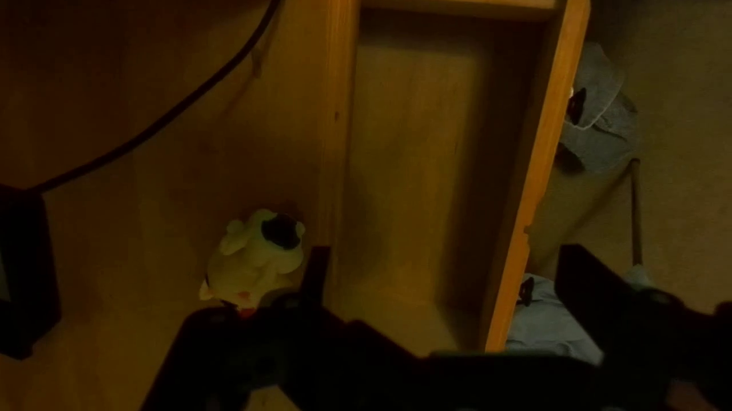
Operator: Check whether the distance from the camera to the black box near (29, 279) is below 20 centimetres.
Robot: No.
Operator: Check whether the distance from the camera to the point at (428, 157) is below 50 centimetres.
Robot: Yes.
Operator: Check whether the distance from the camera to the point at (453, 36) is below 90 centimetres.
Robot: Yes.
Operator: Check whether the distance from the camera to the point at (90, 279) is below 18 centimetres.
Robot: No.
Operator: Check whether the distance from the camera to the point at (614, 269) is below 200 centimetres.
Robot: Yes.
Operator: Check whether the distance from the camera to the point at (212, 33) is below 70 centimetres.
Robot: Yes.
